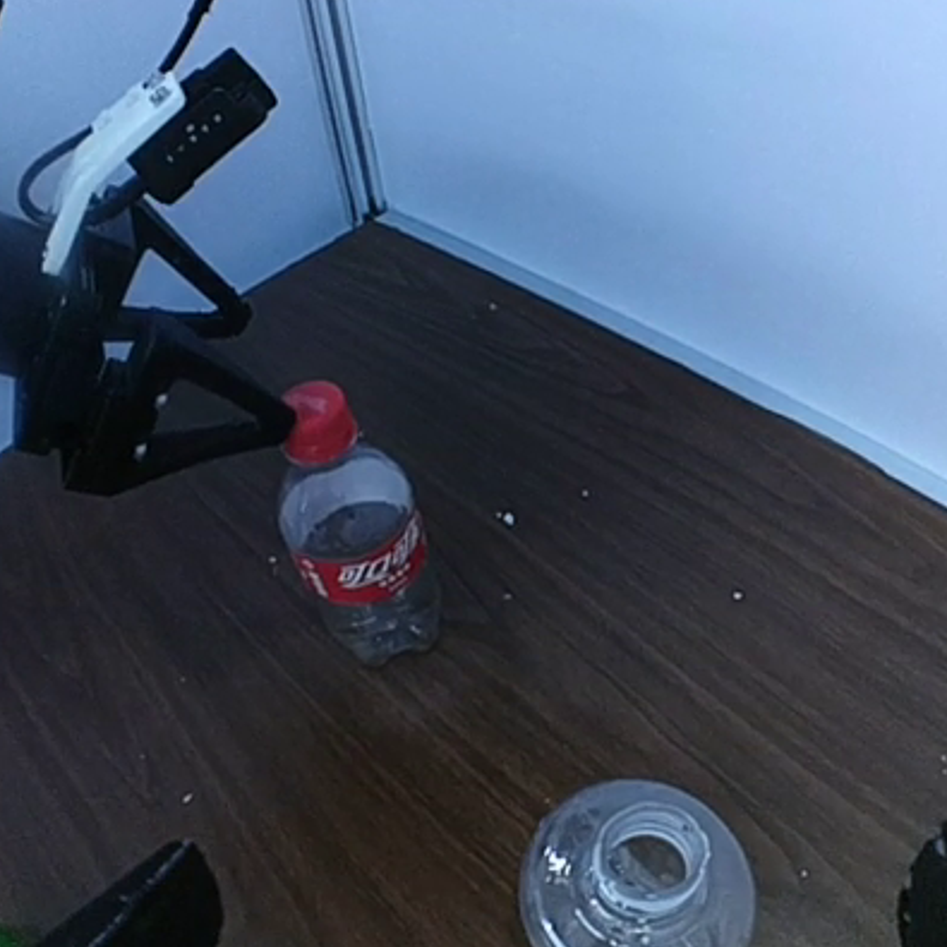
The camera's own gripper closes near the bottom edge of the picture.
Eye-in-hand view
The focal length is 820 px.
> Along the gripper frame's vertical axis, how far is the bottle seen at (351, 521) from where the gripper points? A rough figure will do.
It's 7 centimeters down in the gripper's frame.
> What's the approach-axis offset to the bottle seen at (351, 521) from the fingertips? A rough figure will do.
23 centimeters from the fingertips.
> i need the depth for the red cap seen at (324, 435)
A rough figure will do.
Approximately 30 centimeters.
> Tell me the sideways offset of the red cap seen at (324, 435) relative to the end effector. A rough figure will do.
Roughly 9 centimeters left.
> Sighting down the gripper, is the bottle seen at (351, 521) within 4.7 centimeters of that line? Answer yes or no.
no
